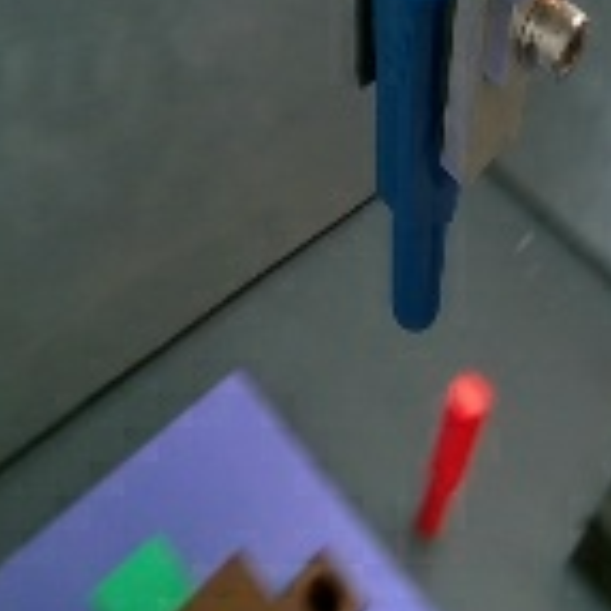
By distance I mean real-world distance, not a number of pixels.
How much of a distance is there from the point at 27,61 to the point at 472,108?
389 mm

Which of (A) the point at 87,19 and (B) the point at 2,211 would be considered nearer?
(B) the point at 2,211

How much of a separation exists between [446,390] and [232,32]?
0.266 m

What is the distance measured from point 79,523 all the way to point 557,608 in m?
0.286

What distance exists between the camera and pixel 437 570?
42.6 centimetres

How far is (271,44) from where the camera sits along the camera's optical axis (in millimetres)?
542

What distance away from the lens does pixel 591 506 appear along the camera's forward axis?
18.25 inches

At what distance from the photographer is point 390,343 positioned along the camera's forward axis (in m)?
0.523

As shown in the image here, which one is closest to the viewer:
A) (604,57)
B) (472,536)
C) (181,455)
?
(181,455)

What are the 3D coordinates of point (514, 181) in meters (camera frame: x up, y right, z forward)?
(0.092, 0.209, 0.646)

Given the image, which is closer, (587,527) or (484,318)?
(587,527)

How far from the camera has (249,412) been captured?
0.406 metres

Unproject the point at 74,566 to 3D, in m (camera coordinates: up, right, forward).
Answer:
(-0.094, -0.110, 0.347)

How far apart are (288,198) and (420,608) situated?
281 millimetres

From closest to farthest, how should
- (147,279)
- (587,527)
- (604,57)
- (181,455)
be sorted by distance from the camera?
(181,455) < (587,527) < (147,279) < (604,57)

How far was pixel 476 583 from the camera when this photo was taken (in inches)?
16.68

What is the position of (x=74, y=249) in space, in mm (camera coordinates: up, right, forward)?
(28, -148, 451)

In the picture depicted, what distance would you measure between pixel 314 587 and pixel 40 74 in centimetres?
29.2

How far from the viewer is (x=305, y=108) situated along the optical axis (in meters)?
0.562

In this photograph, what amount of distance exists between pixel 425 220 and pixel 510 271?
0.459 m

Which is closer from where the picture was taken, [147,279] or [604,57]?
[147,279]

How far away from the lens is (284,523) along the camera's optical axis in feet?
1.219

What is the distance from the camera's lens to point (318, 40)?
1.877 ft
